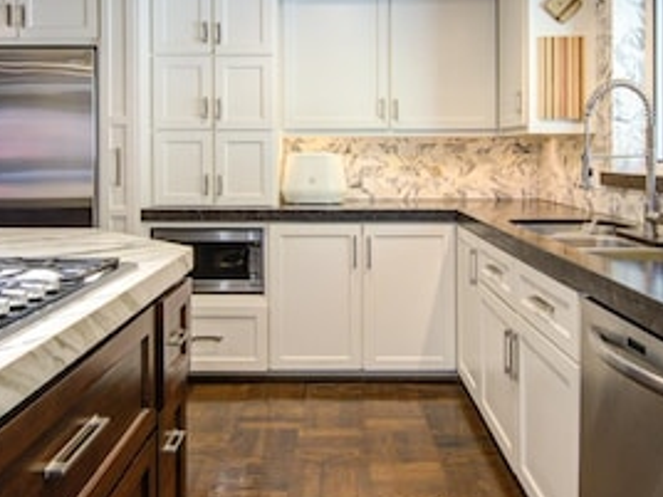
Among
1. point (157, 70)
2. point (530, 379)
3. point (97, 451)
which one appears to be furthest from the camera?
point (157, 70)

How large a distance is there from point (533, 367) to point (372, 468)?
33.6 inches

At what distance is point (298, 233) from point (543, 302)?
1769 mm

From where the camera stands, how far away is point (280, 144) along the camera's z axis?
395cm

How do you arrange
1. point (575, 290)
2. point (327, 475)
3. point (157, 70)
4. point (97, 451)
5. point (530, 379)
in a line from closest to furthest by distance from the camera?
point (97, 451) → point (575, 290) → point (530, 379) → point (327, 475) → point (157, 70)

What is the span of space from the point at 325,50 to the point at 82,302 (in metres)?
2.90

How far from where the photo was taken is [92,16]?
3.50 metres

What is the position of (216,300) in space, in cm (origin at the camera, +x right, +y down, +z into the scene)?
(-60, 26, 371)

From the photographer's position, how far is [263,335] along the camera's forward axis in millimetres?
3728

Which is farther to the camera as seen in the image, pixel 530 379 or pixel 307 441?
pixel 307 441

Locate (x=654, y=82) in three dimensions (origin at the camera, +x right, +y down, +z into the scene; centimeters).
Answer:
(140, -72, 291)

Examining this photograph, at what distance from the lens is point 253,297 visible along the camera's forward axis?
3.71 m

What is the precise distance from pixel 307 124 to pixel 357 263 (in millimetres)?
846

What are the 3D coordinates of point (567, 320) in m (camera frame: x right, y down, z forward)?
(0.63, 0.18, 1.88)

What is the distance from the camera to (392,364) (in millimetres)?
3739

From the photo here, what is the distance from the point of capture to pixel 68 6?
3.49 m

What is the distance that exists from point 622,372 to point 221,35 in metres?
2.88

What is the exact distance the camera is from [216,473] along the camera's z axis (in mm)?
2719

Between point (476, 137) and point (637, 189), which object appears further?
point (476, 137)

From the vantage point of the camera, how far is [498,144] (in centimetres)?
416

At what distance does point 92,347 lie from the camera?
118cm

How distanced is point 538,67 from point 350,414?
1879 mm
